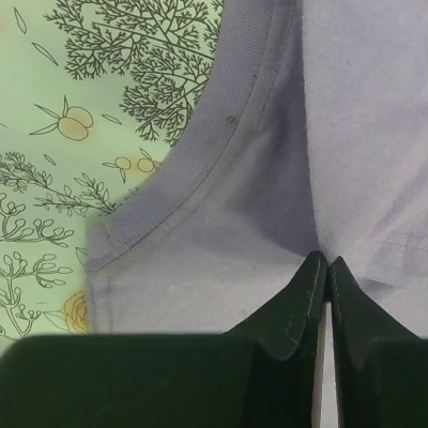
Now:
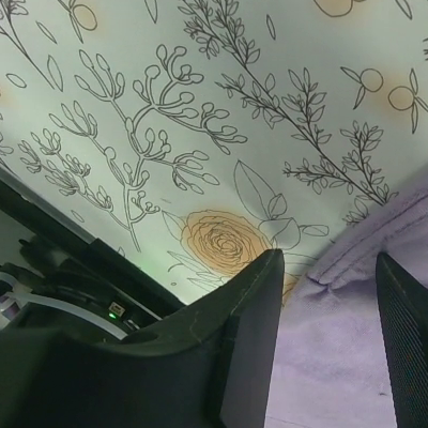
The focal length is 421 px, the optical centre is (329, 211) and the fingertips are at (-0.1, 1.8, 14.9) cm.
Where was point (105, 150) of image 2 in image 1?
out of view
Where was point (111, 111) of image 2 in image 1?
out of view
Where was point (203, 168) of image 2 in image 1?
[56, 264]
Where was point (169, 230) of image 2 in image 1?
[55, 325]
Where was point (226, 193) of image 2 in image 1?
[80, 275]
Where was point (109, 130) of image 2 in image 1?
out of view
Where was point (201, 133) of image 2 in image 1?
[42, 241]
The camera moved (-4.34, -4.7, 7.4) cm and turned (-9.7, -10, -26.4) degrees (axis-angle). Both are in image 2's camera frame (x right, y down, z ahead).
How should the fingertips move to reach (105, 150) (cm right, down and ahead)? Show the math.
Match in image 1: out of view, so can't triangulate
Depth ≈ 14.7 cm
Right of the camera = (x - centre x) * depth / focal length = (105 - 329) * 14.7 / 421 = -7.8 cm
Down from the camera = (y - centre y) * depth / focal length = (150 - 211) * 14.7 / 421 = -2.1 cm
Offset = (right, down, depth) - fingertips = (-7.8, -2.1, 14.7) - (-0.1, 1.8, 14.9) = (-7.7, -3.9, -0.2) cm
If I closed now, would that point be between the fingertips? no
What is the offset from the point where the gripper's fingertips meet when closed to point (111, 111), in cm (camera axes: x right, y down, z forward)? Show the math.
Match in image 1: out of view, so can't triangulate
Depth ≈ 13.4 cm
Right of the camera = (x - centre x) * depth / focal length = (111 - 329) * 13.4 / 421 = -6.9 cm
Down from the camera = (y - centre y) * depth / focal length = (111 - 211) * 13.4 / 421 = -3.2 cm
Offset = (right, down, depth) - fingertips = (-6.9, -3.2, 13.4) - (-0.1, 1.8, 14.9) = (-6.8, -5.0, -1.5) cm
If I closed now, would that point be between the fingertips? no
